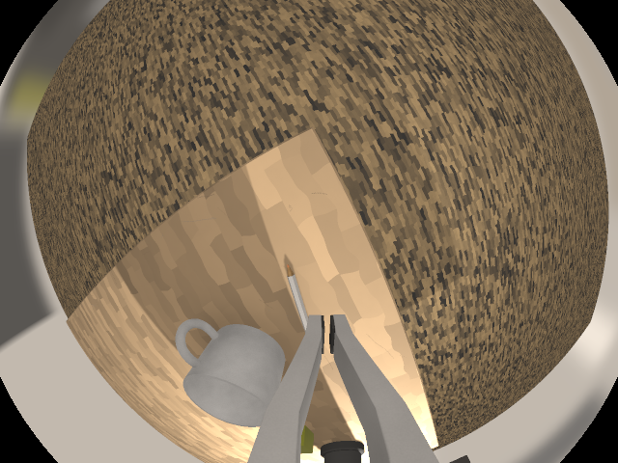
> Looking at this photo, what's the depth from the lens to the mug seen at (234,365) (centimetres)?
Approximately 15.2 centimetres.
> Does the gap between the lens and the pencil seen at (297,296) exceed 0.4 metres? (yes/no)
No
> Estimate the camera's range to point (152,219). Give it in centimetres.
That's 119.6 centimetres.
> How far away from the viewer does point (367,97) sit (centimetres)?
It's roughly 97.7 centimetres from the lens.
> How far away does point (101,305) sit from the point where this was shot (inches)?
Looks like 9.3 inches.
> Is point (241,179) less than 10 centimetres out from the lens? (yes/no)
No
